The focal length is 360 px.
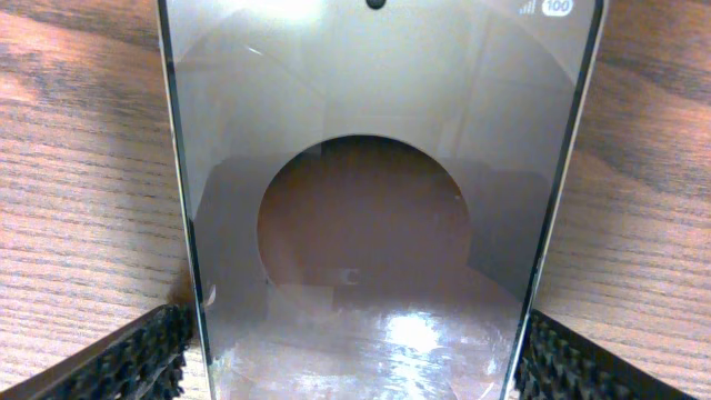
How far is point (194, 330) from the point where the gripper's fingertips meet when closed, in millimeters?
44

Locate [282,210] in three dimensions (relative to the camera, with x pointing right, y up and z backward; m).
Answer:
(-0.016, -0.002, -0.077)

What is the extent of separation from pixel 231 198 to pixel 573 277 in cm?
8.4

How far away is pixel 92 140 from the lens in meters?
0.080

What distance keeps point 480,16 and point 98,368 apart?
0.093m

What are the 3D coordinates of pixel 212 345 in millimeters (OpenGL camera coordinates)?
(-36, -36, -89)

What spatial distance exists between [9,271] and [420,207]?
0.106 metres

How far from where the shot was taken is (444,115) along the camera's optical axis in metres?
0.069

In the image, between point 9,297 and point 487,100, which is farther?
point 9,297

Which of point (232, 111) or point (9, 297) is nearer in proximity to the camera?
point (232, 111)

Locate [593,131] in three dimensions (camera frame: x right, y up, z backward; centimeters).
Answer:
(5.1, 1.5, -7.8)

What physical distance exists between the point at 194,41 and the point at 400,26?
3.7cm

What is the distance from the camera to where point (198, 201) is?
0.076m

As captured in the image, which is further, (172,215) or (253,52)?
(172,215)

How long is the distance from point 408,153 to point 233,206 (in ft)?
0.125

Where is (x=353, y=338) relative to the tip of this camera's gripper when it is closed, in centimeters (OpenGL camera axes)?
(0.0, 0.0, 0.8)

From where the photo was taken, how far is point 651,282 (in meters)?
0.090

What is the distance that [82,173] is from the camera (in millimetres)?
83

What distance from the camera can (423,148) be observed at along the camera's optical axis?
2.83 inches

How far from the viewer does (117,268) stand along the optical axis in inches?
3.61

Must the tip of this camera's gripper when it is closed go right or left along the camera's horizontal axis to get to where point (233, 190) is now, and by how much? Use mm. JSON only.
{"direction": "left", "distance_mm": 25}

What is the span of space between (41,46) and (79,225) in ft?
0.133

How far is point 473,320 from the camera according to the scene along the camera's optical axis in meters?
0.086

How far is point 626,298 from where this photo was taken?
9.2cm
